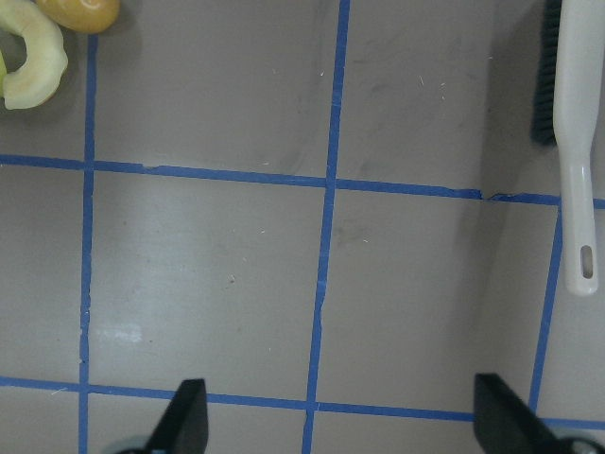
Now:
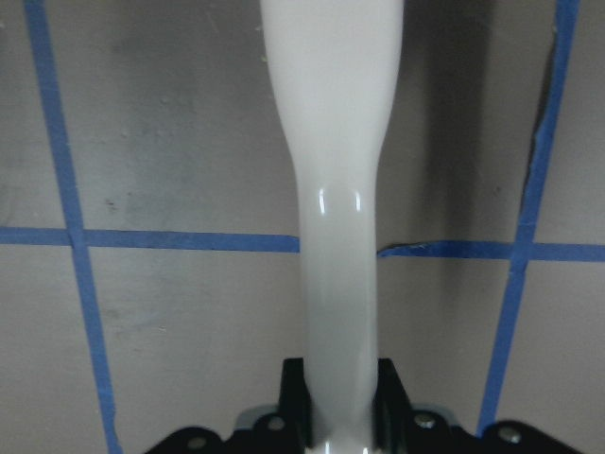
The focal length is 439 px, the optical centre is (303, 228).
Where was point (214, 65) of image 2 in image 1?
[418, 99]
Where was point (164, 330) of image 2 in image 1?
[366, 242]
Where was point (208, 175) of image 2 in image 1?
[407, 152]
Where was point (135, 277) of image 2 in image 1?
[357, 208]
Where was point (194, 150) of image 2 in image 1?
[402, 139]
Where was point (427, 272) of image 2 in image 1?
[515, 212]
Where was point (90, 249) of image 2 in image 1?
[336, 190]
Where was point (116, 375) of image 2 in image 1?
[332, 271]
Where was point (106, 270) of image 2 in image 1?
[341, 203]
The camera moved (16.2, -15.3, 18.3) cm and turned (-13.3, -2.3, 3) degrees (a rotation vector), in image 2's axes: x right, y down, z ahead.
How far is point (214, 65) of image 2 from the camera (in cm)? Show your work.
Same point in image 1: (418, 99)
Lens distortion: small
With the camera's turn undone = (418, 99) rotated by (13.3, 2.3, -3) degrees = (440, -32)
Disparity in x = 440 - 214 = 226 px
Pixels from centre = 440 - 303 = 137 px
Depth = (focal length * move right - pixels from centre * move ahead) / disparity = (439 * 16.2 - 137 * 18.3) / 226 = (7111.8 - 2507.1) / 226 = 4604.7 / 226 = 20.4 cm
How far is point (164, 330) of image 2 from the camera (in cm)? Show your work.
Same point in image 1: (366, 242)
Lens distortion: small
With the camera's turn undone = (366, 242) rotated by (13.3, 2.3, -3) degrees = (384, 135)
Disparity in x = 384 - 164 = 220 px
Pixels from centre = 384 - 303 = 81 px
Depth = (focal length * move right - pixels from centre * move ahead) / disparity = (439 * 16.2 - 81 * 18.3) / 220 = (7111.8 - 1482.3) / 220 = 5629.5 / 220 = 25.6 cm
